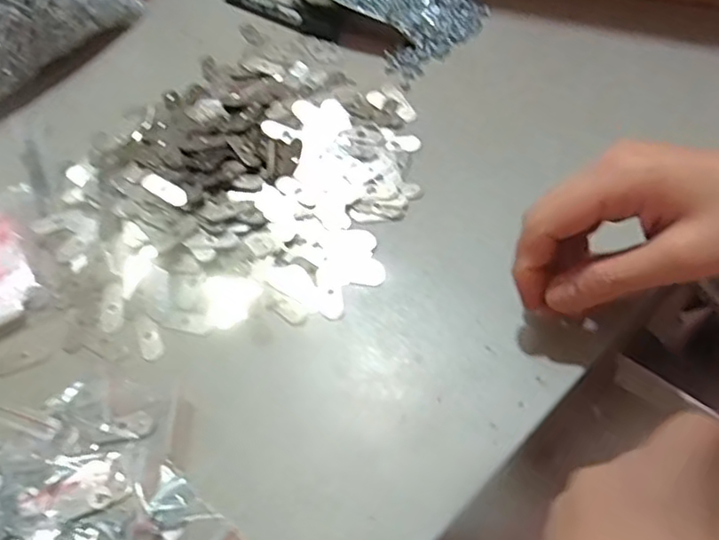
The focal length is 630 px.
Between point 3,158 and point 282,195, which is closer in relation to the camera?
point 282,195

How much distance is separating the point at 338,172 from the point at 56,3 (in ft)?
0.919

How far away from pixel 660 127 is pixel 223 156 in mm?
303

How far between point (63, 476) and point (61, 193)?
7.92 inches

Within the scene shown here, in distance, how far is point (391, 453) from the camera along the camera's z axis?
0.313 metres

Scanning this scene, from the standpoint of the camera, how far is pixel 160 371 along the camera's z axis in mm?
350

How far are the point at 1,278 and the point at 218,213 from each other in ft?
0.437

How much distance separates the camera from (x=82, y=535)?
0.294 metres

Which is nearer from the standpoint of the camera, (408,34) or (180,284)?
(180,284)

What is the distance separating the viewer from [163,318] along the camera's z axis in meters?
0.368

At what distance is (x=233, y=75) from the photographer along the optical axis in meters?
0.499

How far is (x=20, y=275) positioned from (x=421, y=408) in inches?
9.89

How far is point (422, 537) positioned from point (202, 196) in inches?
9.32

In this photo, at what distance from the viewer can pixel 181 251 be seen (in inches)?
15.11

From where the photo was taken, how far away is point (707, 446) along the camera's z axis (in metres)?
0.273

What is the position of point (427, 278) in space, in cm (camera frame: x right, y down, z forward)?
(4.0, 0.5, 37.4)

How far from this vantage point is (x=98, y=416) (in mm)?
334

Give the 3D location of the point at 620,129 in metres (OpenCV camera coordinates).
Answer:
(0.183, -0.099, 0.439)

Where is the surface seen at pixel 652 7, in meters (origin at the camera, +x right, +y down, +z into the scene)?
(0.243, -0.217, 0.513)

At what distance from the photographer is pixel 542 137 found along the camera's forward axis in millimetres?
443

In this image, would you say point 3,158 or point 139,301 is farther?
point 3,158

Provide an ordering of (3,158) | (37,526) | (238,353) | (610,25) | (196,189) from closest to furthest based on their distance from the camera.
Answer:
1. (37,526)
2. (238,353)
3. (196,189)
4. (3,158)
5. (610,25)

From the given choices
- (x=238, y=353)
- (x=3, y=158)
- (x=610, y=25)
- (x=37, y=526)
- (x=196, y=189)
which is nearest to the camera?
(x=37, y=526)
